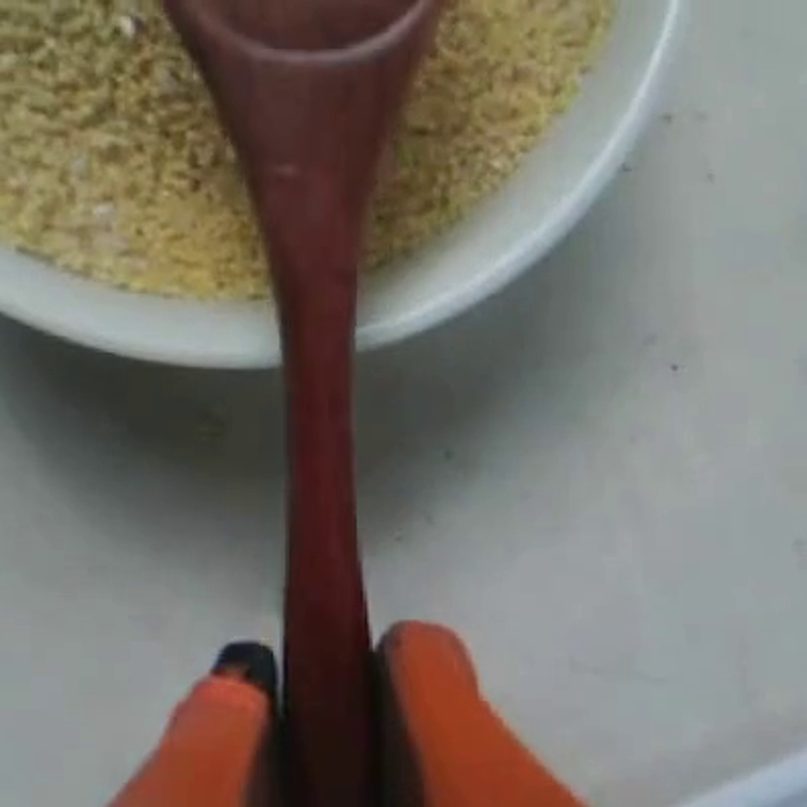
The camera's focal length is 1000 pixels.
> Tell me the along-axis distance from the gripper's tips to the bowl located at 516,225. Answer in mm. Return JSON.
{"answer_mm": 39}
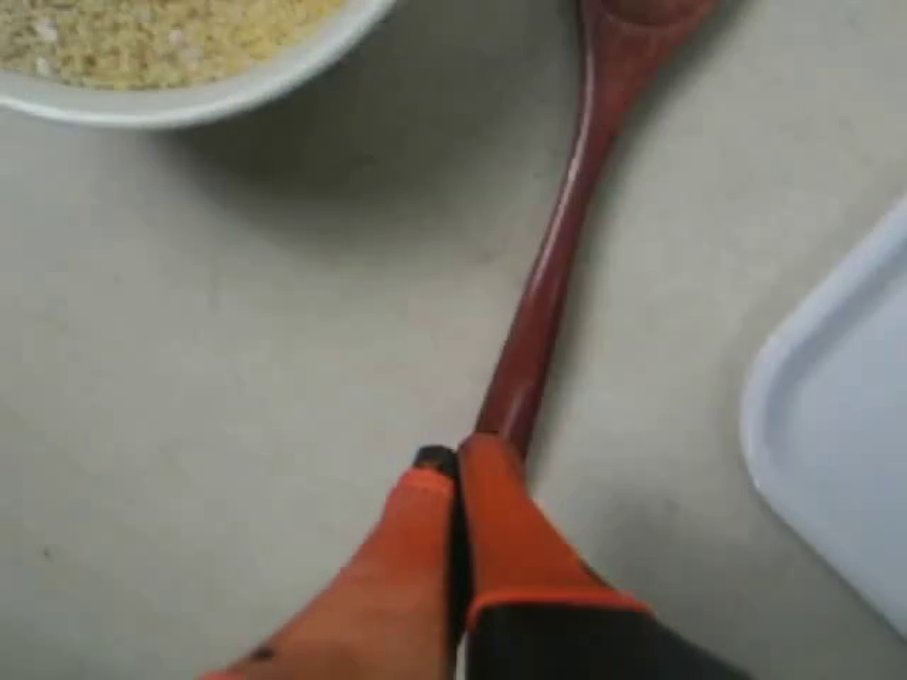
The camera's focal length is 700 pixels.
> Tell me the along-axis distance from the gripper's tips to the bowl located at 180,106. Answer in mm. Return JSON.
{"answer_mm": 26}
